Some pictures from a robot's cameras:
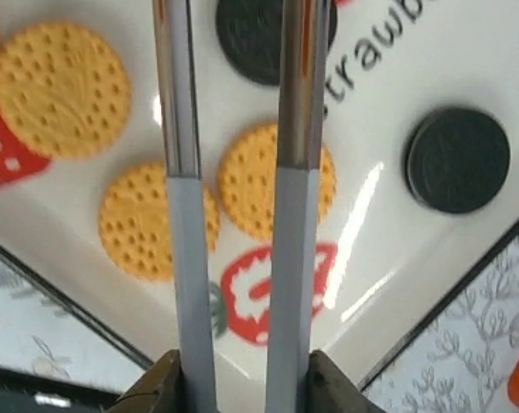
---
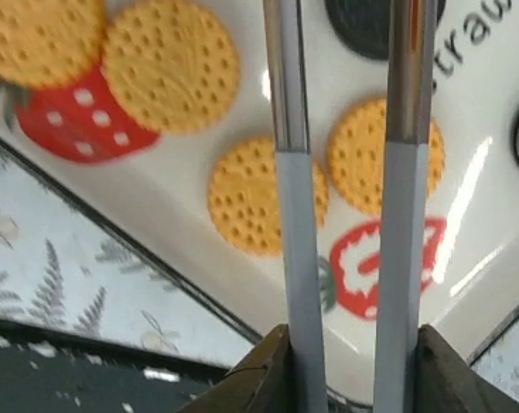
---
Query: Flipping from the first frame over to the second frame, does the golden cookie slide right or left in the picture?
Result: right
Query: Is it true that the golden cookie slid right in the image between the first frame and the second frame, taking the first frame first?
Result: yes
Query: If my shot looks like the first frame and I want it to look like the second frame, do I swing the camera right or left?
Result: left
